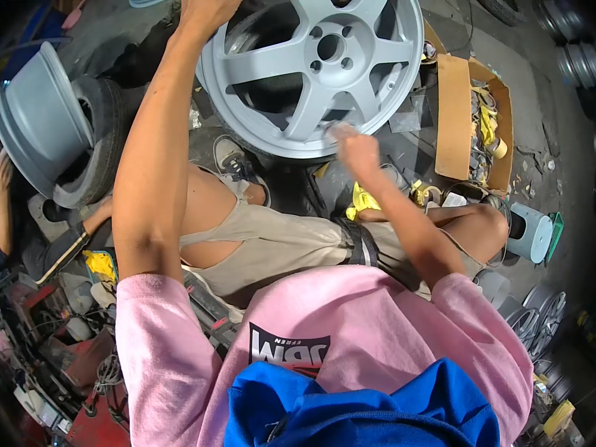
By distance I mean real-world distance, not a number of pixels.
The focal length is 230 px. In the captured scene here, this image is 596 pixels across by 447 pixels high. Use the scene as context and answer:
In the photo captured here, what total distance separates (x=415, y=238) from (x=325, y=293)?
183mm

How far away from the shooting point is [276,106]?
0.64m

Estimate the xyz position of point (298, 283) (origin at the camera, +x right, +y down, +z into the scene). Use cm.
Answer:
(0.1, 8.2, 30.8)

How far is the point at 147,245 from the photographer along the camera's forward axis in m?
0.18

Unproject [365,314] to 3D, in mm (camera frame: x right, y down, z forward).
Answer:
(89, 120, 276)

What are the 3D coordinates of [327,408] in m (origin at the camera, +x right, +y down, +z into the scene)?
(0.018, 0.114, 0.106)

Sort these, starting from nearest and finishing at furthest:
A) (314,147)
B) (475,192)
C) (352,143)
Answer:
(352,143) < (314,147) < (475,192)

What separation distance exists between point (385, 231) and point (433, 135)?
1.609 ft

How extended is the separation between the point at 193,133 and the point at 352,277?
26.55 inches

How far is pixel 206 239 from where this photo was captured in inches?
10.54

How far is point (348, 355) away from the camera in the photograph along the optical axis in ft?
0.60

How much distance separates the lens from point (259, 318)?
234mm

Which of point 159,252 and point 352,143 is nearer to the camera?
point 159,252

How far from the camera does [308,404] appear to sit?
108mm

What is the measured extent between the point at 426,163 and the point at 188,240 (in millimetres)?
790

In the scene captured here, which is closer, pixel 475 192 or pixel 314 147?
pixel 314 147

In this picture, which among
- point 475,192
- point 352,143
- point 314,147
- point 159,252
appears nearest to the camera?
point 159,252

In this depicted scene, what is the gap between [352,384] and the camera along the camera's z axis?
0.15 meters

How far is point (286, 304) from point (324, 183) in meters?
0.49

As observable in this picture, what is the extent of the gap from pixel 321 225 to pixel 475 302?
32.6 centimetres

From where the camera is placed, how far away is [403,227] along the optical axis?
37.6 centimetres

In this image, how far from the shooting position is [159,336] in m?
0.14
